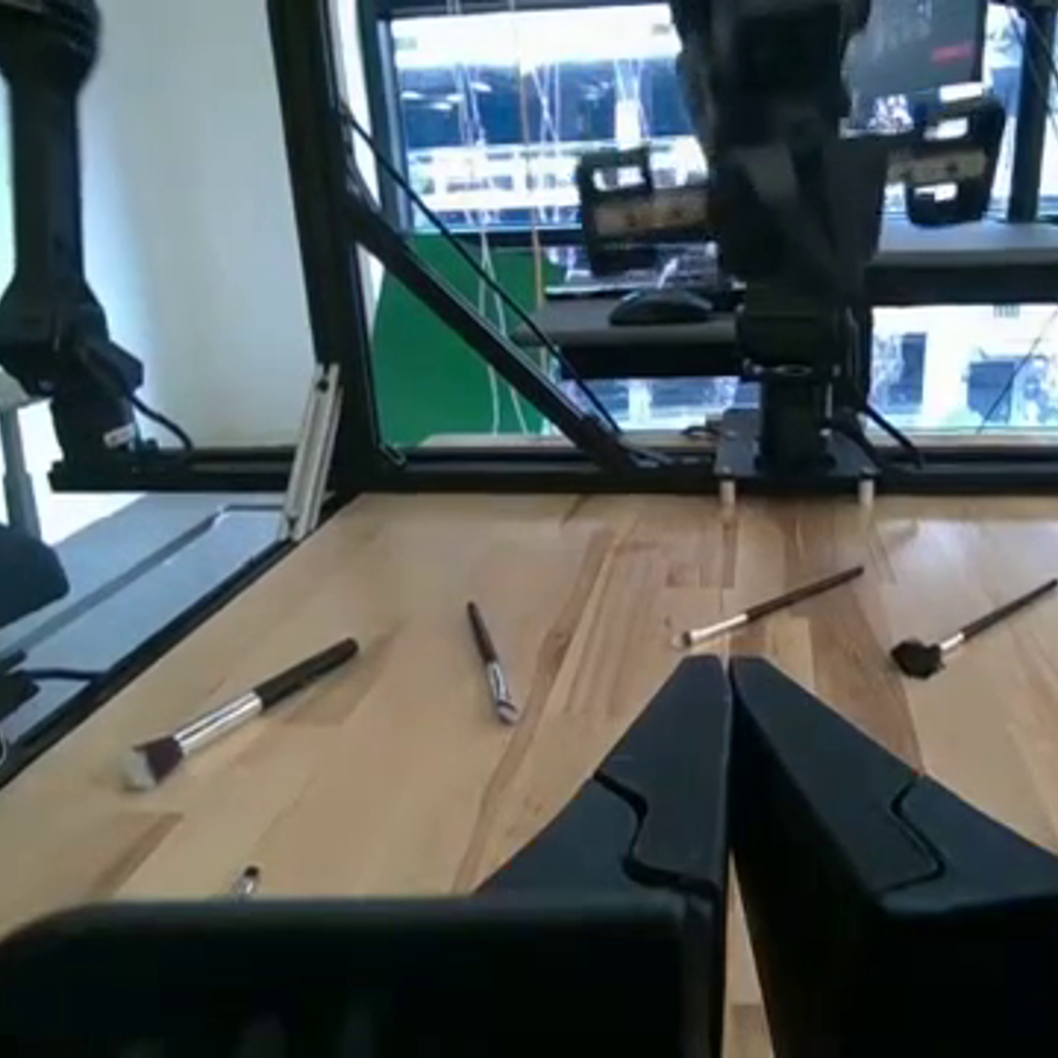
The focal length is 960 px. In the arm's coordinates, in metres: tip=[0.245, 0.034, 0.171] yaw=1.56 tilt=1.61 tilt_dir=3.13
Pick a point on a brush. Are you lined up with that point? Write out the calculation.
Brush: at (154, 759)
Spot straight below the gripper: below the image
Gap right in the image: about -0.235 m
Gap up in the image: about 0.261 m
Image right, in the arm's axes = (cos(yaw), sin(yaw)) = (cos(1.56), sin(1.56)) = (0.011, 1.000)
Image up, in the arm's axes = (-sin(yaw), cos(yaw)) = (-1.000, 0.011)
Move = gap right * image right + gap up * image up = -0.235 * (0.011, 1.000) + 0.261 * (-1.000, 0.011) = (-0.264, -0.232) m
Goal = tip + move = (0.245, 0.034) + (-0.264, -0.232) = (-0.019, -0.198) m
Length of the move = sqrt((-0.264)^2 + (-0.232)^2) = 0.351 m
Lined up (within 0.02 m)? 0.351 >= 0.02, so no
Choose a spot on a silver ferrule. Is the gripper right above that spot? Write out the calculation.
Silver ferrule: at (227, 718)
Spot straight below the gripper: below the image
Gap right in the image: about -0.219 m
Gap up in the image: about 0.302 m
Image right, in the arm's axes = (cos(yaw), sin(yaw)) = (cos(1.56), sin(1.56)) = (0.011, 1.000)
Image up, in the arm's axes = (-sin(yaw), cos(yaw)) = (-1.000, 0.011)
Move = gap right * image right + gap up * image up = -0.219 * (0.011, 1.000) + 0.302 * (-1.000, 0.011) = (-0.304, -0.216) m
Goal = tip + move = (0.245, 0.034) + (-0.304, -0.216) = (-0.059, -0.182) m
Length of the move = sqrt((-0.304)^2 + (-0.216)^2) = 0.373 m
Lined up (within 0.02 m)? 0.373 >= 0.02, so no
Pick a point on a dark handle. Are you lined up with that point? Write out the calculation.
Dark handle: at (339, 656)
Spot straight below the gripper: below the image
Gap right in the image: about -0.185 m
Gap up in the image: about 0.363 m
Image right, in the arm's axes = (cos(yaw), sin(yaw)) = (cos(1.56), sin(1.56)) = (0.011, 1.000)
Image up, in the arm's axes = (-sin(yaw), cos(yaw)) = (-1.000, 0.011)
Move = gap right * image right + gap up * image up = -0.185 * (0.011, 1.000) + 0.363 * (-1.000, 0.011) = (-0.365, -0.181) m
Goal = tip + move = (0.245, 0.034) + (-0.365, -0.181) = (-0.120, -0.147) m
Length of the move = sqrt((-0.365)^2 + (-0.181)^2) = 0.407 m
Lined up (within 0.02 m)? 0.407 >= 0.02, so no
